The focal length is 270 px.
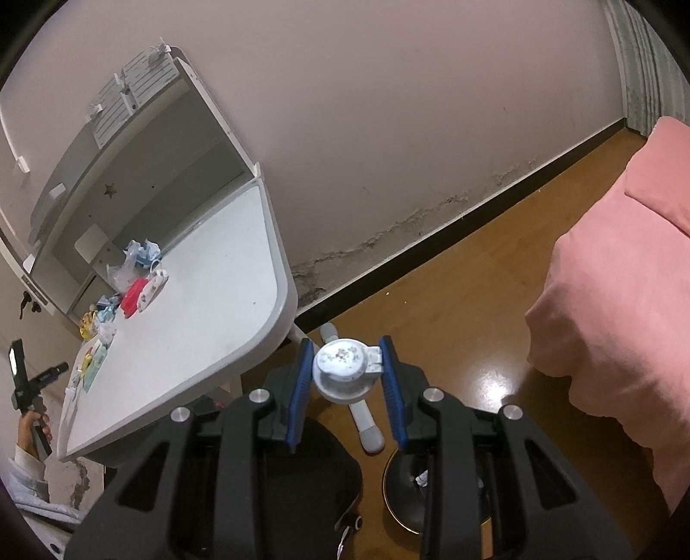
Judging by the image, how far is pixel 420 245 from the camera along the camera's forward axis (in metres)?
0.987

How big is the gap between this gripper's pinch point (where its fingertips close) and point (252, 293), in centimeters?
12.6

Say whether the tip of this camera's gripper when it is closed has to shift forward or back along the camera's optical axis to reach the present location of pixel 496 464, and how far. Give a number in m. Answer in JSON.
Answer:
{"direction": "back", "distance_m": 0.074}

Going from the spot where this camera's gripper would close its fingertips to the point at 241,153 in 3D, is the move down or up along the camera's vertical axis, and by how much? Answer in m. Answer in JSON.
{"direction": "up", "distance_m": 0.318}

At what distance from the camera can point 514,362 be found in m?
0.607

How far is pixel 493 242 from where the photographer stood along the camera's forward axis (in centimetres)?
94.3

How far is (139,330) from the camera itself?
1.011 ft

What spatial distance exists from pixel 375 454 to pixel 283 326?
632 millimetres

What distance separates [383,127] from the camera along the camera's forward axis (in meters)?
0.695

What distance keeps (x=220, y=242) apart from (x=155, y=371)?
0.664 feet

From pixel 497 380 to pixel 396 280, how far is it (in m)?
0.549

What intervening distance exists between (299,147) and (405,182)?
1.220ft

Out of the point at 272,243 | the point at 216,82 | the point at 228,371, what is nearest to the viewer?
the point at 228,371

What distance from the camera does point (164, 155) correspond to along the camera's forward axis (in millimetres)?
522

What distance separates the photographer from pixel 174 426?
5.8 centimetres

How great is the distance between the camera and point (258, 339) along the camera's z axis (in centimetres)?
18.2

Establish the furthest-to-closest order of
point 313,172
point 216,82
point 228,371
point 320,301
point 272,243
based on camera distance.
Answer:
point 320,301 > point 313,172 > point 216,82 > point 272,243 > point 228,371

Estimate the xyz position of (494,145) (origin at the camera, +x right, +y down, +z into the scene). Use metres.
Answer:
(0.604, -0.547, 0.834)

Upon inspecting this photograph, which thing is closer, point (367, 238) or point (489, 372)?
point (489, 372)

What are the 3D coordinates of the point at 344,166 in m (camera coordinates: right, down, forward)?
(0.002, -0.344, 0.736)

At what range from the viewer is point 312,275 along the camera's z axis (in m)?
0.922

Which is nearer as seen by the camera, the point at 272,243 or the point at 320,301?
the point at 272,243

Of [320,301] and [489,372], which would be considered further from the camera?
[320,301]

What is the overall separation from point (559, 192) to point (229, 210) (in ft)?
4.679

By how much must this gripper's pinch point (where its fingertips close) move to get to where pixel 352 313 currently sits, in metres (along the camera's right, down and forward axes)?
(0.032, 0.084, 0.877)

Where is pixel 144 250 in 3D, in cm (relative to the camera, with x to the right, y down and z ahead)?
(-43.3, -7.0, 45.3)

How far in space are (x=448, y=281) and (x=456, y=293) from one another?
65 millimetres
